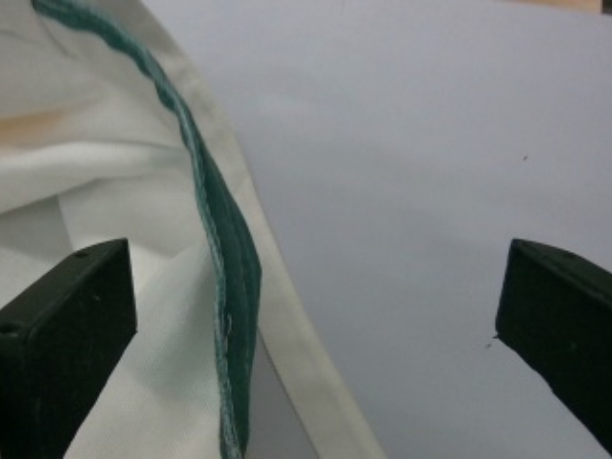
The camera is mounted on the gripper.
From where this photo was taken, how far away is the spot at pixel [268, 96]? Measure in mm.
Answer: 279 millimetres
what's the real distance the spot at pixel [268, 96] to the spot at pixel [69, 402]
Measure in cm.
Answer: 24.3 centimetres
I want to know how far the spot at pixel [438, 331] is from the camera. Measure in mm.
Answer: 193 millimetres
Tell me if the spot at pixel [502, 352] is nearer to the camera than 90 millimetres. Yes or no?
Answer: No
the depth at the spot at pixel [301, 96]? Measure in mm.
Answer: 277 millimetres
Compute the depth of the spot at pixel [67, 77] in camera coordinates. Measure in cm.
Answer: 17.3 centimetres
